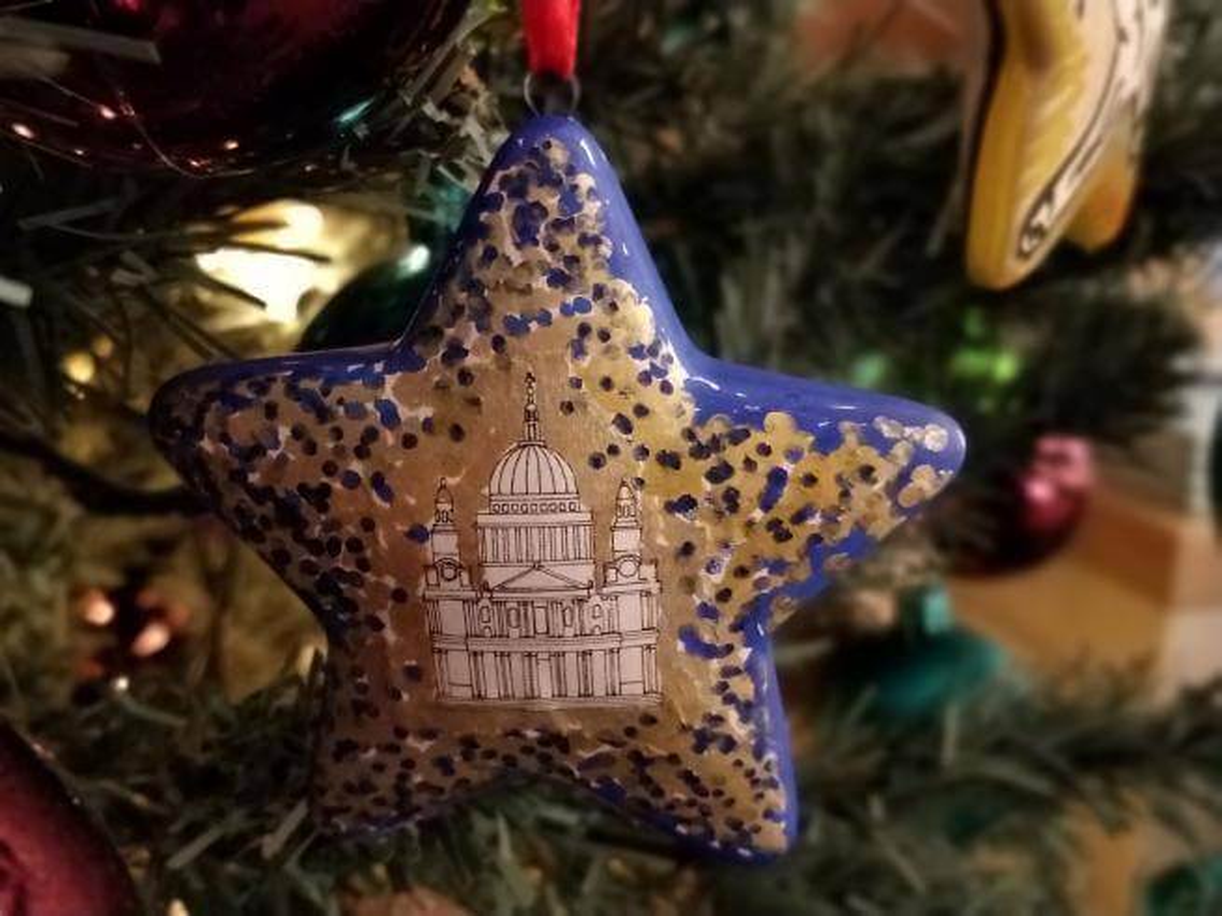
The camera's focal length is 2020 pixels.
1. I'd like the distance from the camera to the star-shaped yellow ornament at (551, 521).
26.6 centimetres
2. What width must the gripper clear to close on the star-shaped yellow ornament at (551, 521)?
8.4 centimetres
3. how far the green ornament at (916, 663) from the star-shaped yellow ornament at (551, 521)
20.9 centimetres
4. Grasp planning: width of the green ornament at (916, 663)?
3.7 centimetres
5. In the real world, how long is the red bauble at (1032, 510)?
4.2 centimetres
